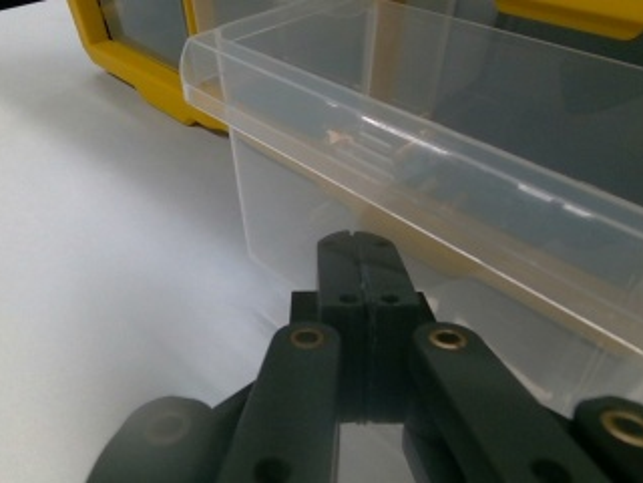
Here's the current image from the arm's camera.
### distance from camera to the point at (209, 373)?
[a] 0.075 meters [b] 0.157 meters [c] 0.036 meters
b

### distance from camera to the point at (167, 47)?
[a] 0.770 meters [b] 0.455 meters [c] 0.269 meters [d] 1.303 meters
c

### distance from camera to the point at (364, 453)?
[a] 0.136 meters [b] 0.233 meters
a

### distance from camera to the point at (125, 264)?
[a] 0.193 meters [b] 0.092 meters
a

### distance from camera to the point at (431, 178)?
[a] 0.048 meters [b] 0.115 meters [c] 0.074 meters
c

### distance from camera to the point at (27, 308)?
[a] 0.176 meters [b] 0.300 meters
a

